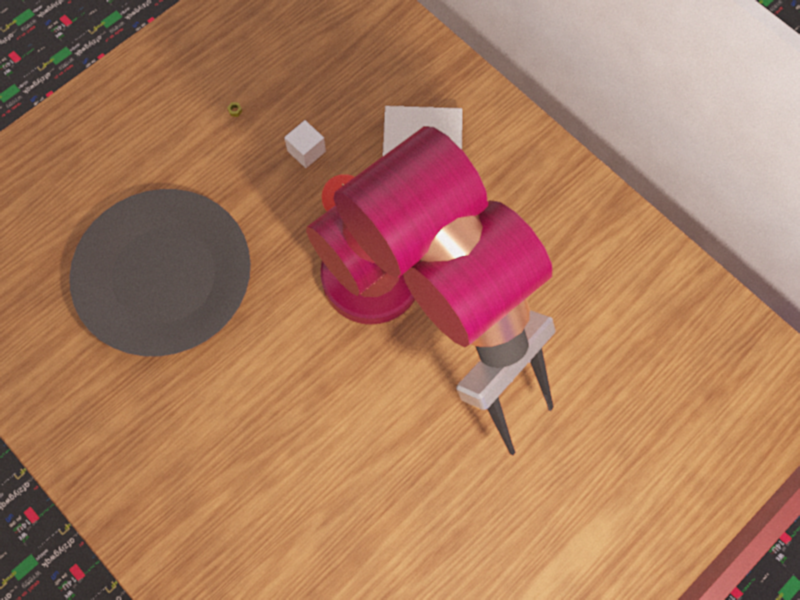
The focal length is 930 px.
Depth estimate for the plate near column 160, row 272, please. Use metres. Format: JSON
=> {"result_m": 1.35}
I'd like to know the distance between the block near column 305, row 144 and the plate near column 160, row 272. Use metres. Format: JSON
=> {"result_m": 0.28}
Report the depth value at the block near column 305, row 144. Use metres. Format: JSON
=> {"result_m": 1.38}
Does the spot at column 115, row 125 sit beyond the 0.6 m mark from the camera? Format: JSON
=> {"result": true}
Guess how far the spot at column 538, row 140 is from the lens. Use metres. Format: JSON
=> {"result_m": 1.43}
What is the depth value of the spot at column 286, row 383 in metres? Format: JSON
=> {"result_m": 1.29}
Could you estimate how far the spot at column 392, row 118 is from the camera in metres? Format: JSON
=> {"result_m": 1.40}
